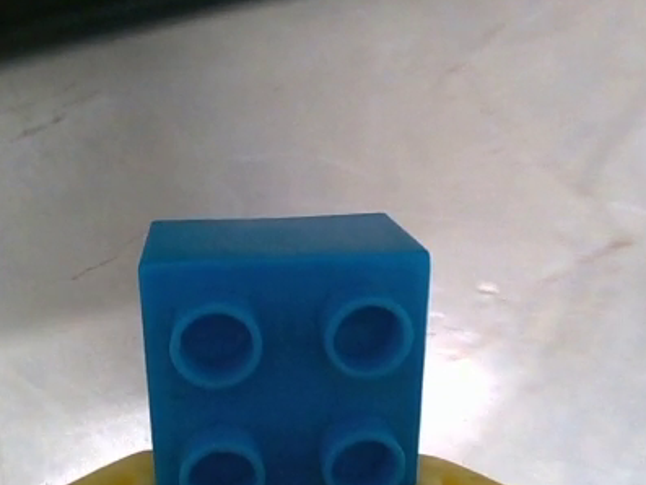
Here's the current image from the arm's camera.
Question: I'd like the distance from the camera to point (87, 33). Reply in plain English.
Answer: The estimated depth of point (87, 33) from the camera is 0.083 m.

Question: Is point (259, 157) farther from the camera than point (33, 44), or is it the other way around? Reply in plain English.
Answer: Of point (259, 157) and point (33, 44), the camera is farther from point (259, 157).

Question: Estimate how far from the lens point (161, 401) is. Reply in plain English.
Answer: The z-distance from the camera to point (161, 401) is 0.072 m.

